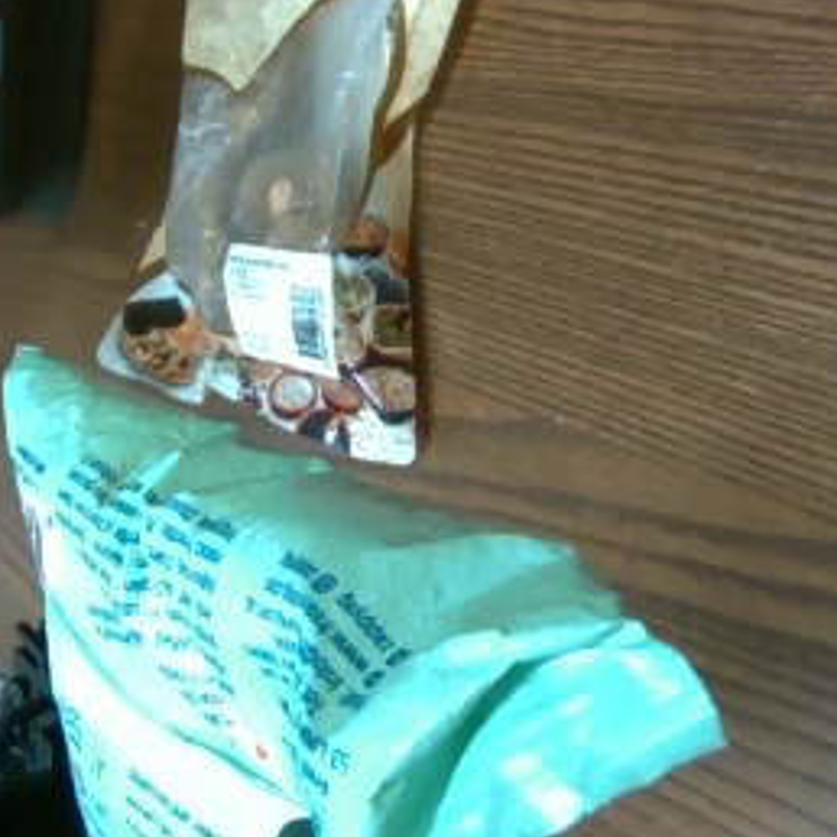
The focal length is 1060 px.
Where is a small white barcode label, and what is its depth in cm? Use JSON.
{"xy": [277, 300], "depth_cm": 34.0}
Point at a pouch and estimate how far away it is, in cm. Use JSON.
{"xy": [290, 180], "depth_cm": 33.9}
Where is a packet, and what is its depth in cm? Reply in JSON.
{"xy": [277, 679], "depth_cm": 9.3}
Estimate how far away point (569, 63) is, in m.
0.290
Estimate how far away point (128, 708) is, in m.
0.124
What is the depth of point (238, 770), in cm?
11.0
